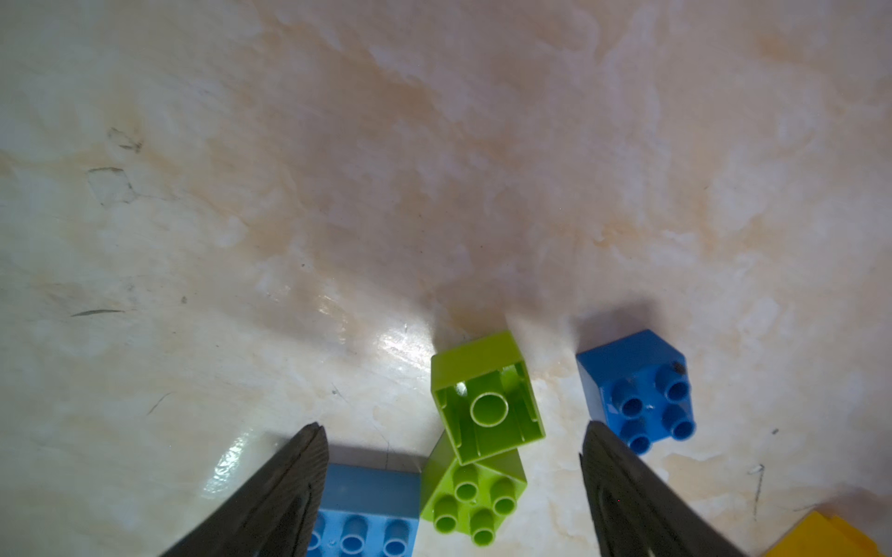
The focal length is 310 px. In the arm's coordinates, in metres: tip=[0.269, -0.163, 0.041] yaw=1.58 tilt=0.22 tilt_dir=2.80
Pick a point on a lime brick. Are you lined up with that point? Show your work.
Lime brick: pixel (488, 401)
Where the gripper would land: (447, 418)
Error right in the picture ≈ 0.015 m
Error up in the picture ≈ 0.001 m
Picture right, in the arm's axes = (cos(yaw), sin(yaw)) = (cos(1.58), sin(1.58)) = (-0.009, 1.000)
Picture up, in the arm's axes = (-sin(yaw), cos(yaw)) = (-1.000, -0.009)
Move = error right × picture right + error up × picture up = 0.015 × (-0.009, 1.000) + 0.001 × (-1.000, -0.009) = (-0.001, 0.015) m
New position = tip + move = (0.269, -0.163) + (-0.001, 0.015) = (0.268, -0.148) m
Length of the move = √((-0.001)² + 0.015²) = 0.015 m
Lined up (within 0.02 m)? 0.015 < 0.02, so yes
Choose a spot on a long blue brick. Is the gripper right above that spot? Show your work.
Long blue brick: pixel (367, 516)
Where the gripper would land: (447, 418)
Error right in the picture ≈ -0.030 m
Error up in the picture ≈ -0.045 m
Picture right, in the arm's axes = (cos(yaw), sin(yaw)) = (cos(1.58), sin(1.58)) = (-0.009, 1.000)
Picture up, in the arm's axes = (-sin(yaw), cos(yaw)) = (-1.000, -0.009)
Move = error right × picture right + error up × picture up = -0.030 × (-0.009, 1.000) + (-0.045) × (-1.000, -0.009) = (0.045, -0.030) m
New position = tip + move = (0.269, -0.163) + (0.045, -0.030) = (0.314, -0.193) m
Length of the move = √(0.045² + (-0.030)²) = 0.054 m
Lined up (within 0.02 m)? 0.054 ≥ 0.02, so no
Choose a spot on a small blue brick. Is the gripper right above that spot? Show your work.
Small blue brick: pixel (638, 390)
Where the gripper would land: (447, 418)
Error right in the picture ≈ 0.068 m
Error up in the picture ≈ 0.004 m
Picture right, in the arm's axes = (cos(yaw), sin(yaw)) = (cos(1.58), sin(1.58)) = (-0.009, 1.000)
Picture up, in the arm's axes = (-sin(yaw), cos(yaw)) = (-1.000, -0.009)
Move = error right × picture right + error up × picture up = 0.068 × (-0.009, 1.000) + 0.004 × (-1.000, -0.009) = (-0.005, 0.068) m
New position = tip + move = (0.269, -0.163) + (-0.005, 0.068) = (0.264, -0.095) m
Length of the move = √((-0.005)² + 0.068²) = 0.068 m
Lined up (within 0.02 m)? 0.068 ≥ 0.02, so no
